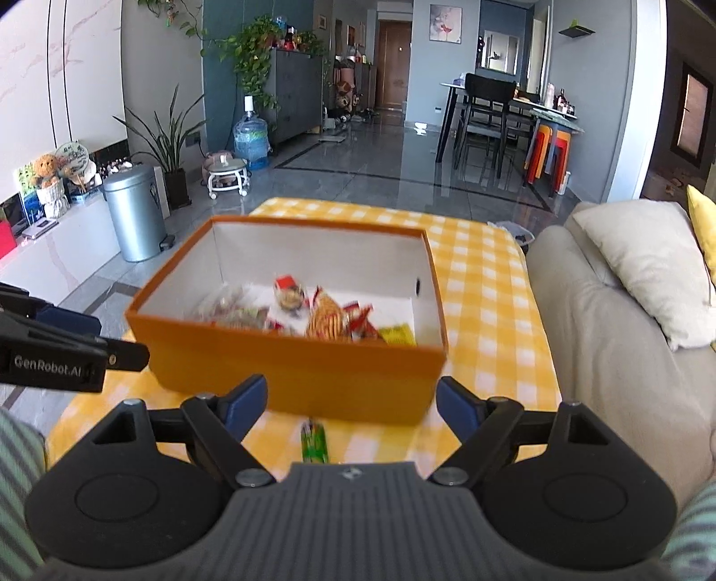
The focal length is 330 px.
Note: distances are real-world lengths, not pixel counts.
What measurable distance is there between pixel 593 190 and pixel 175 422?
8.930 feet

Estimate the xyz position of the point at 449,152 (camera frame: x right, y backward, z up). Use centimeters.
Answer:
(97.7, -309.5, 152.0)

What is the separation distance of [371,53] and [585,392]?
19.284ft

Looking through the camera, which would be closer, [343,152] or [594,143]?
[594,143]

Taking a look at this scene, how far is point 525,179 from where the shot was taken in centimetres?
251.6

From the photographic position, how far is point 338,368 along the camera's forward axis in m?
0.269

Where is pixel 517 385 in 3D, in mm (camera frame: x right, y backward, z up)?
(197, -361, -101)

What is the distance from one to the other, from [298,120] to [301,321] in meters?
3.070

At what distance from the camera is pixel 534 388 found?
0.357 m

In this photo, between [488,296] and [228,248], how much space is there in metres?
0.398

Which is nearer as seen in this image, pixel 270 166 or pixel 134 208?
pixel 134 208

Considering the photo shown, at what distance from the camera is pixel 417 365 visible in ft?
0.855

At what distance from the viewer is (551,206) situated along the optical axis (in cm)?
215.5

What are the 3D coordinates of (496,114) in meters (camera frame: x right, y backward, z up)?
(1.293, -2.499, 1.697)

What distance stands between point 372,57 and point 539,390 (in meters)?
5.901

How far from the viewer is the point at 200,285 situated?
1.371ft

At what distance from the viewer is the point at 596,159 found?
6.031 ft

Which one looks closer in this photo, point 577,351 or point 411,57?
point 577,351

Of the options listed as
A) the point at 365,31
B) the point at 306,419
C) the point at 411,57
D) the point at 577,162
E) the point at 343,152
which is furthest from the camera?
the point at 365,31

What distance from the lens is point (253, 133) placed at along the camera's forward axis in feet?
7.033

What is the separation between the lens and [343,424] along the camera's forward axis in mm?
319

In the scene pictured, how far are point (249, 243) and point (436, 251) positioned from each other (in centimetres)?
33.5

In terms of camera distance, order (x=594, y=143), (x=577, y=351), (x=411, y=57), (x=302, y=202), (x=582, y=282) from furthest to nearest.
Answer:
(x=411, y=57) → (x=594, y=143) → (x=302, y=202) → (x=582, y=282) → (x=577, y=351)
